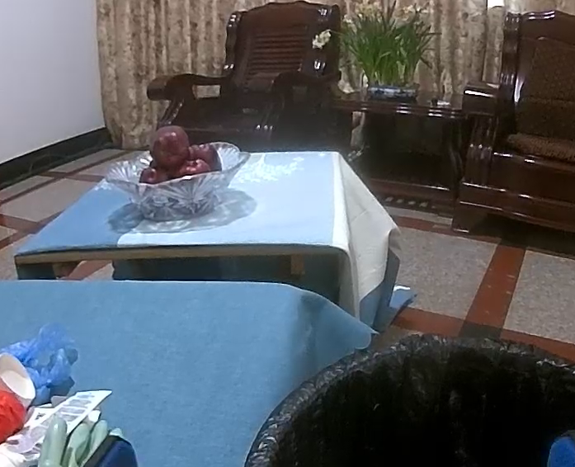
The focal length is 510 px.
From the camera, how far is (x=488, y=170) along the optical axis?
6.107 feet

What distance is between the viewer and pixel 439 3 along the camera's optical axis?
2.415 meters

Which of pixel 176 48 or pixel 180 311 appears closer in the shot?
pixel 180 311

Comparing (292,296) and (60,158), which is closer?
(292,296)

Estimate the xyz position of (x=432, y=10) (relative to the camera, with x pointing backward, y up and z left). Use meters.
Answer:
(-2.445, 1.211, -0.736)

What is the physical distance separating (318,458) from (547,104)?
2.213 metres

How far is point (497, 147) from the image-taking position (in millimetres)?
1882

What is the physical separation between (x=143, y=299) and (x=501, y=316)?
3.770 ft

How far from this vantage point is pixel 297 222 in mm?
823

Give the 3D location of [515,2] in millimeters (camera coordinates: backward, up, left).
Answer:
(-2220, 1225, -1118)

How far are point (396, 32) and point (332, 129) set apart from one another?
67.0cm

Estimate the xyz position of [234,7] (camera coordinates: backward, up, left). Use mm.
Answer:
(-3059, 1469, 368)

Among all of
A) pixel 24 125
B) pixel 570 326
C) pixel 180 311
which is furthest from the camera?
pixel 24 125

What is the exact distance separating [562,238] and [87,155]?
341.9 centimetres

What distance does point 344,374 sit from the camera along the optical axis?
41.0cm

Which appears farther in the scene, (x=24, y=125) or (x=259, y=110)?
(x=24, y=125)

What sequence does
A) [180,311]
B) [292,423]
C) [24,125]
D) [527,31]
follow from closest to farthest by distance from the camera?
[292,423], [180,311], [527,31], [24,125]

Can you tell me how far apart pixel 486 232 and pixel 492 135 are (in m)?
0.405

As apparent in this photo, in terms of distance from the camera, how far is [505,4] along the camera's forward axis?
225.0cm

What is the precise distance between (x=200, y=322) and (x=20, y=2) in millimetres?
3584

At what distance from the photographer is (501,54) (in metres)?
2.219

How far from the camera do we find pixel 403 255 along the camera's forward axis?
1819mm

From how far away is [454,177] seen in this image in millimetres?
2040
